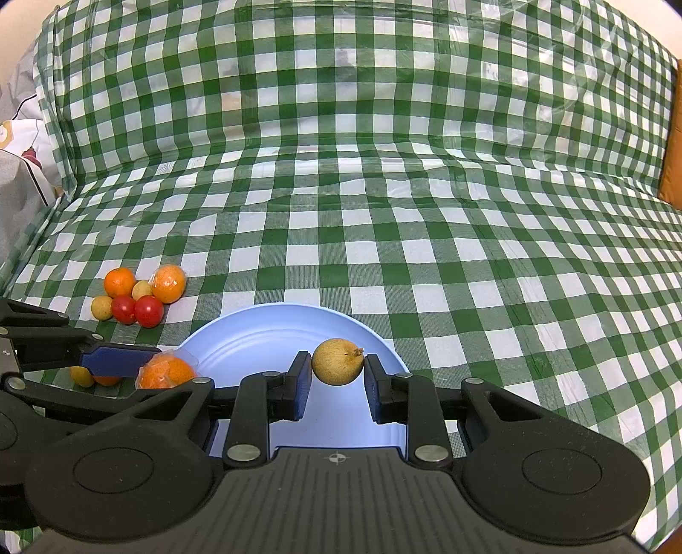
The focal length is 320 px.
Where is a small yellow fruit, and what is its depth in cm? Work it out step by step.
Pixel: (337, 358)
Endpoints: (337, 338), (337, 385)
Size in the image = 385 - 338 = 47 px
True size ≈ 2.2 cm
Depth = focal length * true size / size in the image = 320 * 2.2 / 47 = 15.0 cm
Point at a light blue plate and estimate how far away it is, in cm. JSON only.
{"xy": [261, 337], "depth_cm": 25.7}
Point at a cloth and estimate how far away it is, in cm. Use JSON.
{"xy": [443, 174], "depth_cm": 41.5}
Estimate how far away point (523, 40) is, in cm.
35.8
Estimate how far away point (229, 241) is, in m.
0.342
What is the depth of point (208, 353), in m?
0.241
